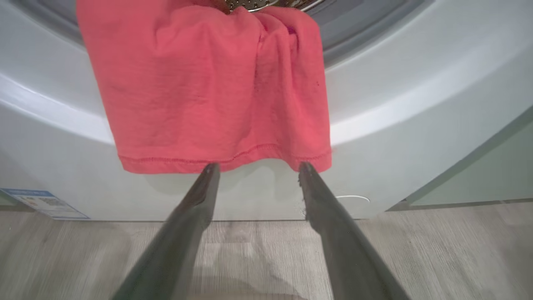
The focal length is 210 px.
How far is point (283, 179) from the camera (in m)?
0.26
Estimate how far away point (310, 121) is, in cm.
15.7
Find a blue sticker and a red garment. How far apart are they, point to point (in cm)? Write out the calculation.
Blue sticker: at (46, 202), depth ≈ 28.2 cm
Red garment: at (208, 83), depth ≈ 14.7 cm
Difference in the image plane ≈ 30.7 cm
Depth difference = 28.2 - 14.7 = 13.5 cm
Straight-line distance = √(difference in the image plane² + depth difference²) = √(30.7² + 13.5²) = 33.5 cm
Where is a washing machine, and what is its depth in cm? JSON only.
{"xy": [417, 103], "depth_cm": 17.4}
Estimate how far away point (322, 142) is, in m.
0.17
